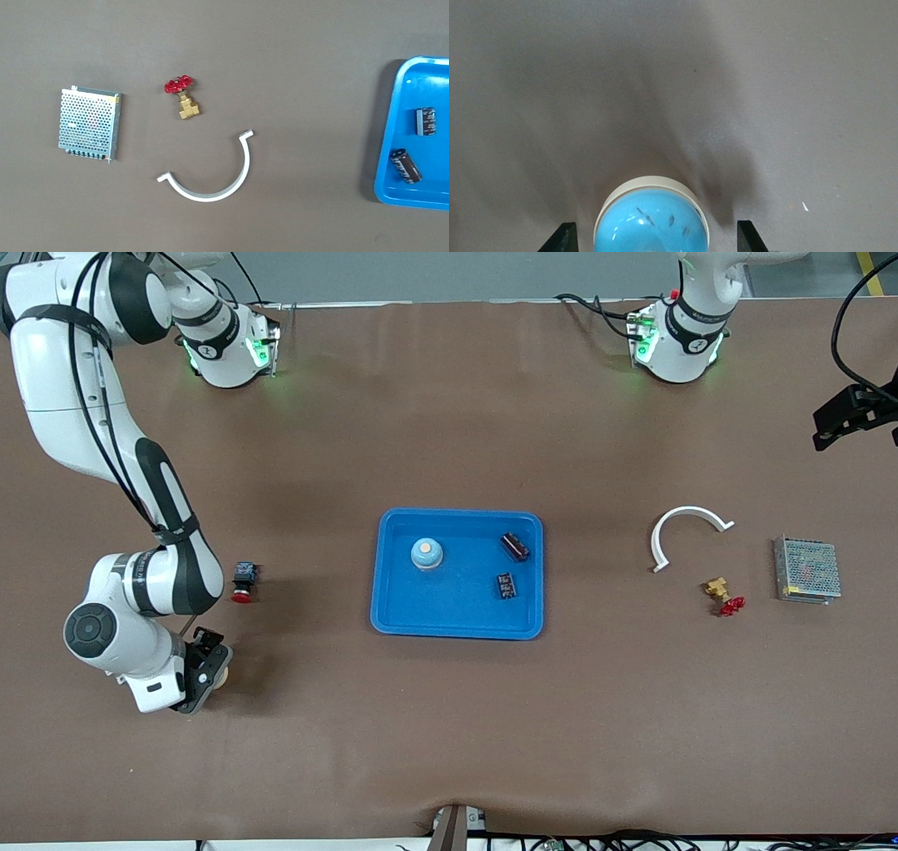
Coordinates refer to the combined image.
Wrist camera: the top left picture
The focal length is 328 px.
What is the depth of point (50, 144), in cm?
64.6
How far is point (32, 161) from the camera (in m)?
0.66
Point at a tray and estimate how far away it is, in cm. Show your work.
Location: (388, 165)
Endpoints: (419, 56), (419, 207)
Size in the image = 207 − 56 = 151 px
Physical size ≈ 26.7 cm
Distance = focal length × physical size ÷ size in the image = 328 × 26.7 ÷ 151 = 58.0 cm
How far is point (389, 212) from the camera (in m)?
0.63
